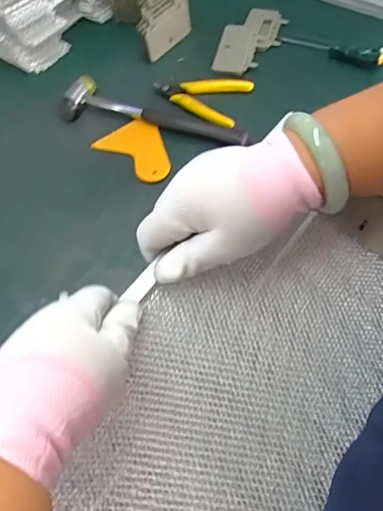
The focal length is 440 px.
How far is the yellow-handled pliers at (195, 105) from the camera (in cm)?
55.4
